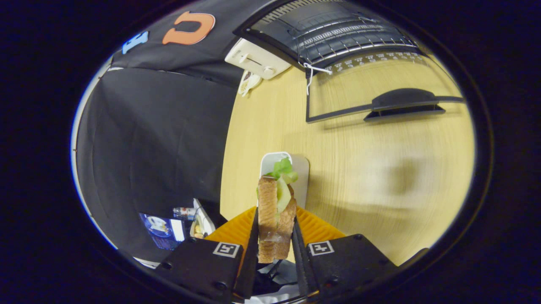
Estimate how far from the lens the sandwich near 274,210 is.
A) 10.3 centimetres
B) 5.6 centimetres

A

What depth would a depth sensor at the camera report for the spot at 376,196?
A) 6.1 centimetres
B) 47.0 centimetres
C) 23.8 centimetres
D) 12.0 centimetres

D

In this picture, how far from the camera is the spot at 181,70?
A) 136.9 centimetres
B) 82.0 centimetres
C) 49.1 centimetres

C

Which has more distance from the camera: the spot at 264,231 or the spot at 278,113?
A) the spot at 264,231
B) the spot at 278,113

B

